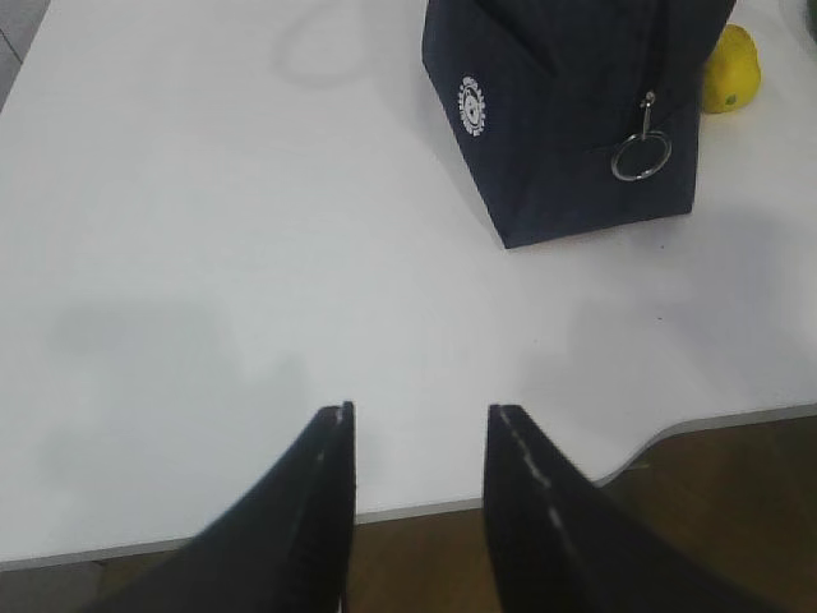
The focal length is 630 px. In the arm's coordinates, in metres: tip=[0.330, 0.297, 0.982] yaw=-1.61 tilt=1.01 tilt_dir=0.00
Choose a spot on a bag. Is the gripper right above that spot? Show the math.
Bag: at (575, 101)
Going straight down, the gripper lands: below the picture
Offset right in the picture: about 0.069 m
Offset up in the picture: about 0.200 m
Picture right, in the arm's axes = (cos(yaw), sin(yaw)) = (cos(-1.61), sin(-1.61)) = (-0.039, -0.999)
Picture up, in the arm's axes = (-sin(yaw), cos(yaw)) = (0.999, -0.039)
Move = offset right * picture right + offset up * picture up = 0.069 * (-0.039, -0.999) + 0.200 * (0.999, -0.039) = (0.197, -0.077) m
Target = tip + move = (0.330, 0.297) + (0.197, -0.077) = (0.527, 0.220) m
Distance to move = sqrt(0.197^2 + (-0.077)^2) = 0.212 m
Lined up (within 0.02 m)? 0.212 >= 0.02, so no
